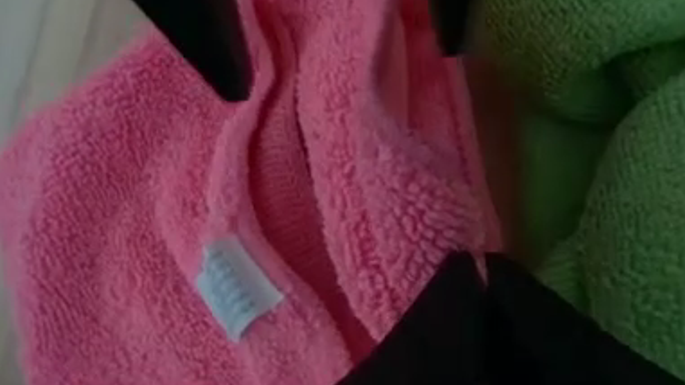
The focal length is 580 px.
lens-to-spot at [430, 367] distance (millimeters): 63
the spot at [552, 85] to the spot at [635, 62] straight line (millimeters): 19
nearer the camera, the spot at [238, 54] or the spot at [552, 85]: spot at [238, 54]
the spot at [283, 213] distance from lens (millimeters): 159
camera depth of the spot at [635, 62] (millimeters): 123
